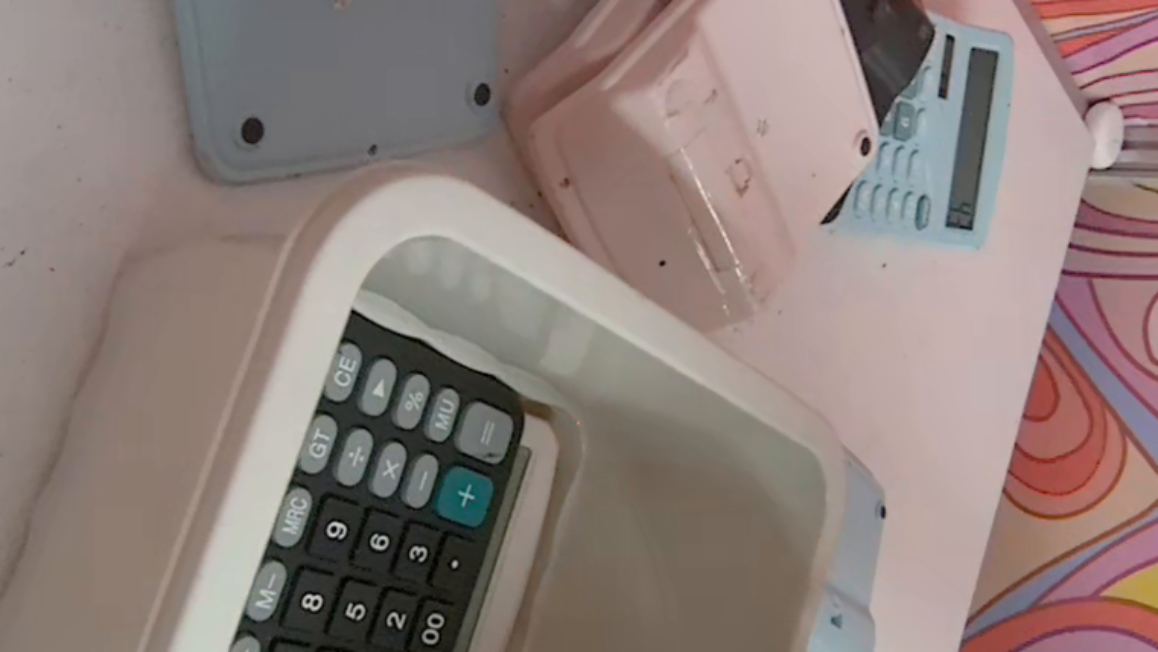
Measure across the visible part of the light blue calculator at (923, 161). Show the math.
Physical size: about 11.8 cm
Opposite edges: (905, 237), (957, 23)
Size in pixels = sqrt((957 - 905)^2 + (237 - 23)^2) = 220 px
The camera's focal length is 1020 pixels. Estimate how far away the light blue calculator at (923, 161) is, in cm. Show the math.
Depth = focal length * physical size / size in pixels = 1020 * 11.8 / 220 = 54.7 cm
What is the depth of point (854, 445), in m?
0.62
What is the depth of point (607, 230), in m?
0.40
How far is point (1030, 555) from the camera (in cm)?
83.5
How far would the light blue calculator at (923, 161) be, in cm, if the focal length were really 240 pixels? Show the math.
Depth = focal length * physical size / size in pixels = 240 * 11.8 / 220 = 12.9 cm
